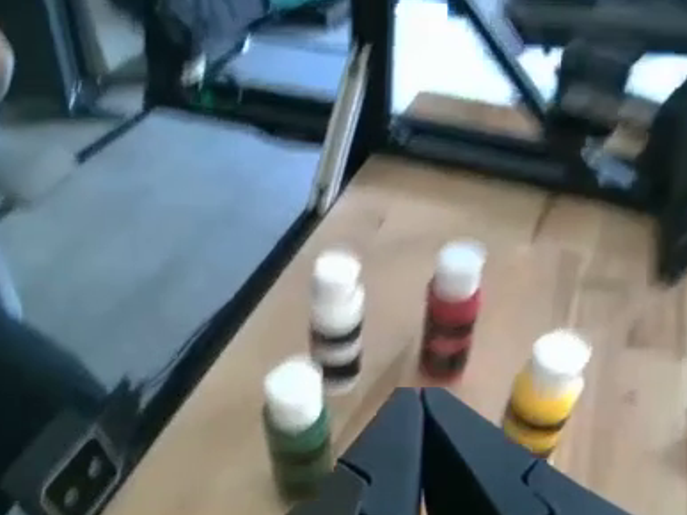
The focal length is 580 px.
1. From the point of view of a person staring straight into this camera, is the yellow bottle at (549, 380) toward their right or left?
Left.
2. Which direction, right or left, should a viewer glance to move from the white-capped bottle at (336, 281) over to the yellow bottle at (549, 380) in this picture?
Right.
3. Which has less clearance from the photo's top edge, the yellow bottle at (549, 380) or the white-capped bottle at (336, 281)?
The white-capped bottle.
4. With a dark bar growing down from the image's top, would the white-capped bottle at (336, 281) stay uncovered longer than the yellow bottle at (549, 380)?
No.
